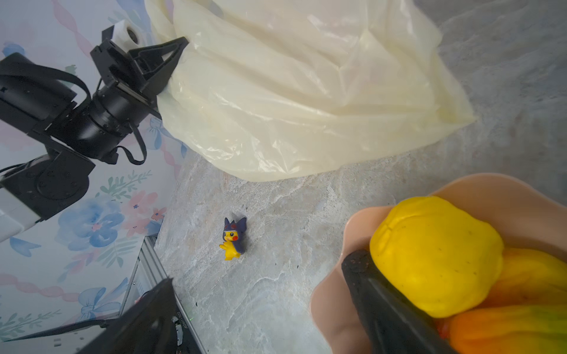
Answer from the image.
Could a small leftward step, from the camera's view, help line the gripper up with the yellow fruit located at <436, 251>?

No

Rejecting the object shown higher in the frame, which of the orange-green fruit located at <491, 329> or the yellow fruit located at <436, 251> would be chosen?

The orange-green fruit

